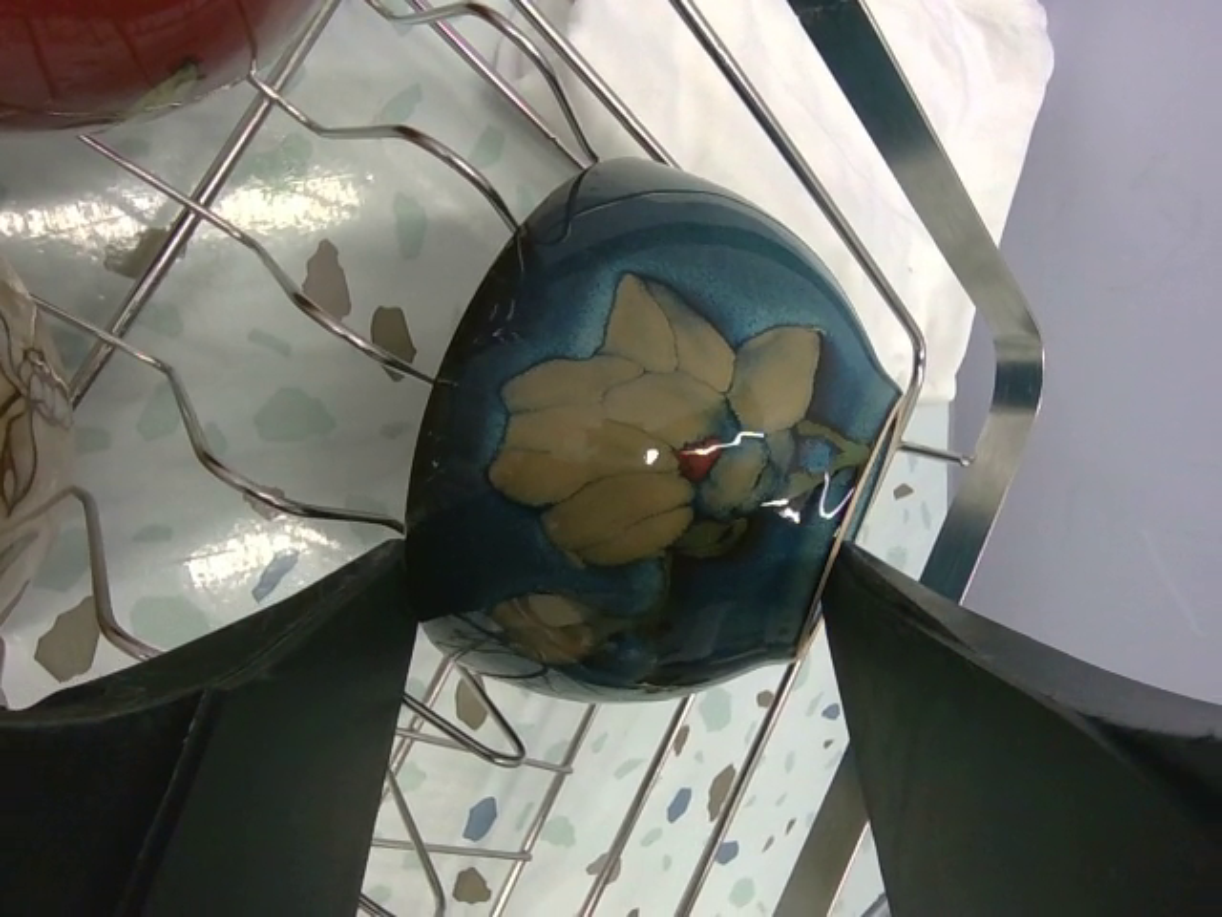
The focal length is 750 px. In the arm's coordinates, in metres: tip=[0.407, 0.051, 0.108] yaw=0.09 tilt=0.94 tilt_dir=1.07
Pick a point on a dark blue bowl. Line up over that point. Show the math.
Dark blue bowl: pixel (663, 400)
Going straight down, the gripper lands at: (619, 560)
Offset right in the image: about -0.009 m (measured in the arm's xy plane; from this camera angle, the point appears right of the landing spot)
Offset up in the image: about 0.033 m
Image right, in the arm's axes = (cos(yaw), sin(yaw)) = (cos(0.09), sin(0.09)) = (0.996, 0.090)
Image up, in the arm's axes = (-sin(yaw), cos(yaw)) = (-0.090, 0.996)
Move = offset right * image right + offset up * image up = -0.009 * (0.996, 0.090) + 0.033 * (-0.090, 0.996) = (-0.012, 0.032) m
New position = tip + move = (0.407, 0.051) + (-0.012, 0.032) = (0.395, 0.083) m
Length of the move = sqrt((-0.012)^2 + 0.032^2) = 0.034 m
Lined up before moving (within 0.02 m)? 0.034 >= 0.02, so no
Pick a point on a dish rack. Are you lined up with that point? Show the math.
Dish rack: pixel (842, 29)
Going straight down, the gripper lands at: (619, 560)
Offset right in the image: about 0.039 m
Offset up in the image: about 0.102 m
Image right, in the arm's axes = (cos(yaw), sin(yaw)) = (cos(0.09), sin(0.09)) = (0.996, 0.090)
Image up, in the arm's axes = (-sin(yaw), cos(yaw)) = (-0.090, 0.996)
Move = offset right * image right + offset up * image up = 0.039 * (0.996, 0.090) + 0.102 * (-0.090, 0.996) = (0.030, 0.105) m
New position = tip + move = (0.407, 0.051) + (0.030, 0.105) = (0.437, 0.156) m
Length of the move = sqrt(0.030^2 + 0.105^2) = 0.109 m
Lined up (within 0.02 m)? 0.109 >= 0.02, so no
